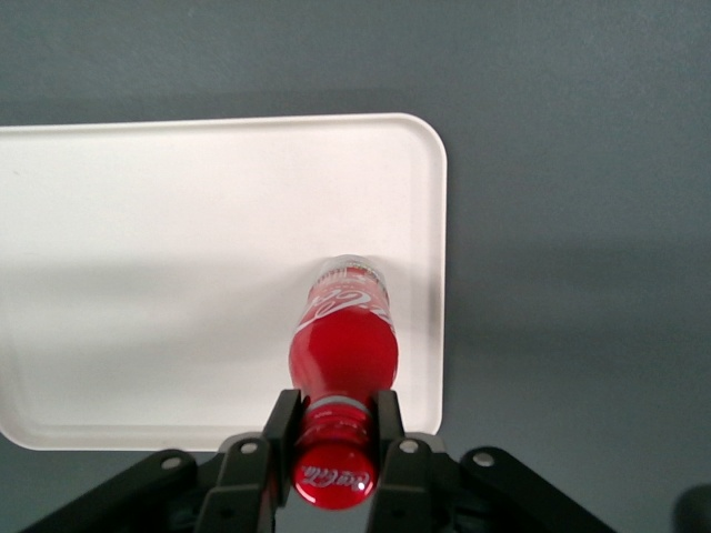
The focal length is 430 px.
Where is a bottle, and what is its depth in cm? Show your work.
Position in the image: (344, 344)
Endpoints: (293, 382), (392, 382)
Size in pixels = 392 - 293 = 99 px
Actual size ≈ 4.0 cm
Depth = focal length * actual size / size in pixels = 430 * 4.0 / 99 = 17.4 cm
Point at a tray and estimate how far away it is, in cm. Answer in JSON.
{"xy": [167, 244], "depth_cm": 32.7}
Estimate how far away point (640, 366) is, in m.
0.345
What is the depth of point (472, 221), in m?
0.319
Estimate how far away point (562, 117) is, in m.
0.299
